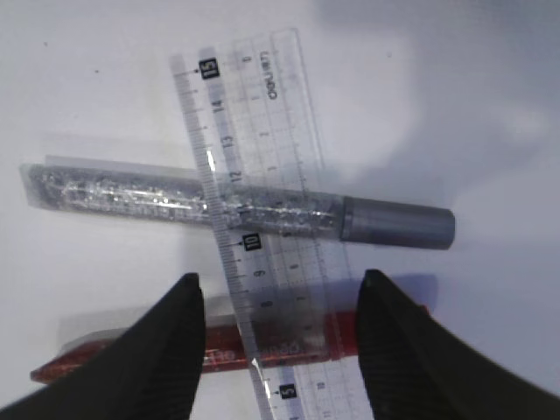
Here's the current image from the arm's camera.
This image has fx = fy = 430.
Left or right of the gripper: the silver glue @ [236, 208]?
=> left
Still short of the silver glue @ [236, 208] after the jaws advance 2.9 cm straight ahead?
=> no
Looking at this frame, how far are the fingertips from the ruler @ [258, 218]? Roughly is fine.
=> approx. 2 cm
